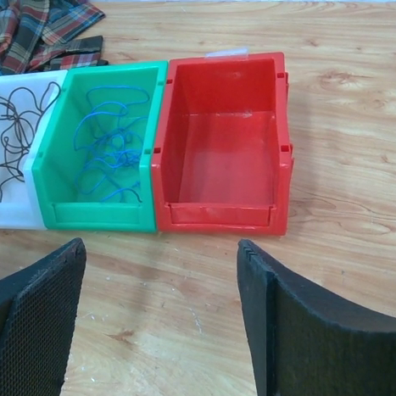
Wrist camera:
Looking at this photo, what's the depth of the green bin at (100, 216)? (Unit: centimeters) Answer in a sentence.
Along the camera's viewing axis, the green bin at (100, 216) is 36.0 centimeters out.
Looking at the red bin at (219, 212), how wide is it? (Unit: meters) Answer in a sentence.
The physical width of the red bin at (219, 212) comes out to 0.120 meters.
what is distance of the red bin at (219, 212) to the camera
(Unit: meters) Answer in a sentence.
From the lens, the red bin at (219, 212) is about 0.333 meters away.
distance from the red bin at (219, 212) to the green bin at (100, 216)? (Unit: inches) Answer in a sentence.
The distance from the red bin at (219, 212) to the green bin at (100, 216) is 4.6 inches.
